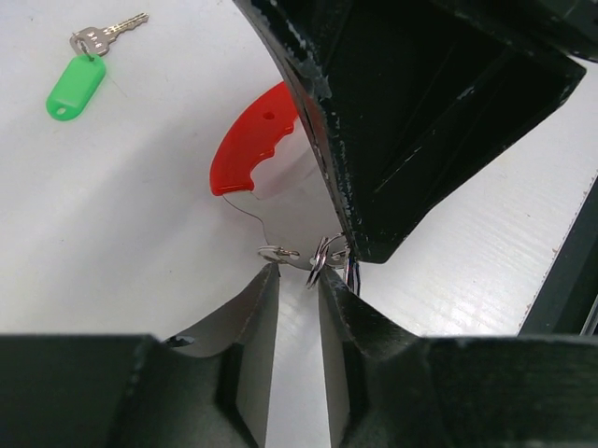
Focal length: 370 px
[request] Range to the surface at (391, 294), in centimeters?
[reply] Around 19.2cm
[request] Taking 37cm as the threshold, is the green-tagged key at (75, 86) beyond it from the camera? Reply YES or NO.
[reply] NO
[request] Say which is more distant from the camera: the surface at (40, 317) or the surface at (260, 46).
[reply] The surface at (260, 46)
